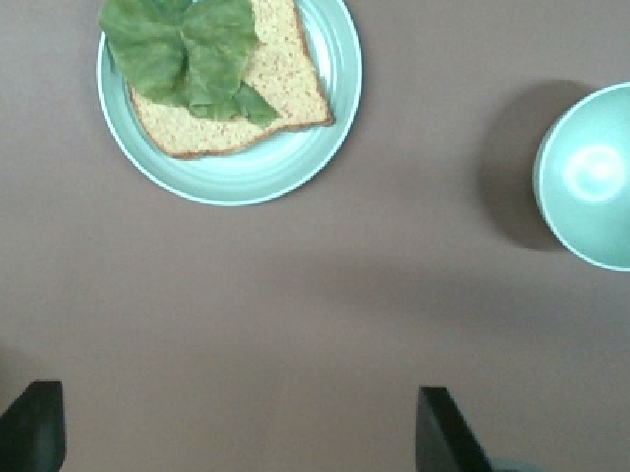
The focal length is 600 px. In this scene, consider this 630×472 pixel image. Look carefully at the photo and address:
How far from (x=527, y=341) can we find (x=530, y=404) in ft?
0.180

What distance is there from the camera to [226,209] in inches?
18.95

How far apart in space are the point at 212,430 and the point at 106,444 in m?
0.093

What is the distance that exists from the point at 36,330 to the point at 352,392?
26.9 centimetres

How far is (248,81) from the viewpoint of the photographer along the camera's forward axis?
0.442 metres

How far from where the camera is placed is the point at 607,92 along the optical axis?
418 millimetres

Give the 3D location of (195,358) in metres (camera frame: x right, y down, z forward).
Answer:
(-0.100, 0.101, 0.504)

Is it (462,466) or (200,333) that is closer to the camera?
(462,466)

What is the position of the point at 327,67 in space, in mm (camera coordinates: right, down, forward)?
(9, -131, 458)

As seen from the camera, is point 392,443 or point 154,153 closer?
point 154,153

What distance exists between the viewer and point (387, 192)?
482 mm

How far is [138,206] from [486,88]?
29.2 centimetres

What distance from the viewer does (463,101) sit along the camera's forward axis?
471 mm

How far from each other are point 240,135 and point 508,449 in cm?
34.3

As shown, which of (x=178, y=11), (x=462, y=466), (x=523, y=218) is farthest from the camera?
(x=523, y=218)

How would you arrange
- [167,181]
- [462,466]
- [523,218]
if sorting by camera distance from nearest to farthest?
[462,466] < [167,181] < [523,218]

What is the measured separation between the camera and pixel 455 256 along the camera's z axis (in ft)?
1.618

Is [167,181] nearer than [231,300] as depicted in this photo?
Yes

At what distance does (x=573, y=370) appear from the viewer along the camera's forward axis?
20.24 inches

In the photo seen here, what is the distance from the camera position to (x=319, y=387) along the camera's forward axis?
511 millimetres

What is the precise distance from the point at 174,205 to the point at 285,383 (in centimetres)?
17.4

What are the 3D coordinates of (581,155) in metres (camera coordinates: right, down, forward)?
(0.206, -0.063, 0.474)

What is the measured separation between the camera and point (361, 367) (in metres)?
0.508
